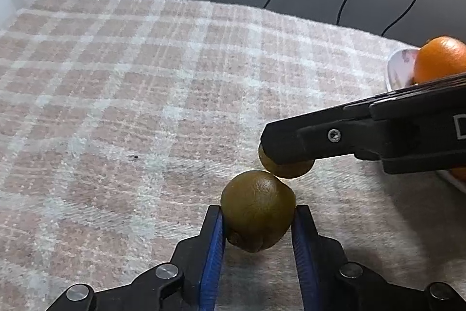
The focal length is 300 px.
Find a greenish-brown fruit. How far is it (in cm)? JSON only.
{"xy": [258, 205], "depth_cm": 11.1}
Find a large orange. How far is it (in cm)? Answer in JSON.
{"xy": [444, 55], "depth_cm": 19.5}
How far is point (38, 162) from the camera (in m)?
0.14
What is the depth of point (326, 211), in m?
0.16
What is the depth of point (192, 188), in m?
0.15
